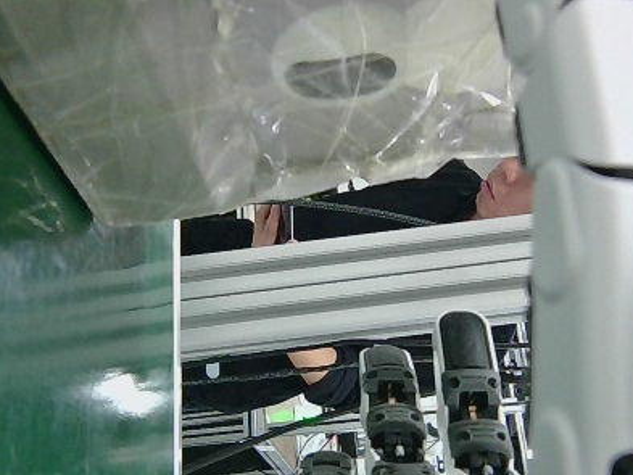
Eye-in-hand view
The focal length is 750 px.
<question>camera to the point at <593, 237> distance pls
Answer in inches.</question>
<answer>3.1 in</answer>
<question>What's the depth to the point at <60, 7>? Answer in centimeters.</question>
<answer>14.7 cm</answer>
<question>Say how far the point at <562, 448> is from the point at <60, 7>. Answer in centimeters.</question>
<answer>12.3 cm</answer>
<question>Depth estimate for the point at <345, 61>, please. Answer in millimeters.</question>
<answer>167 mm</answer>
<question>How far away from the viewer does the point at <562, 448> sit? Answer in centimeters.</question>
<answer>7.5 cm</answer>
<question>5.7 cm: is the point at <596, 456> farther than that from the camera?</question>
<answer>Yes</answer>
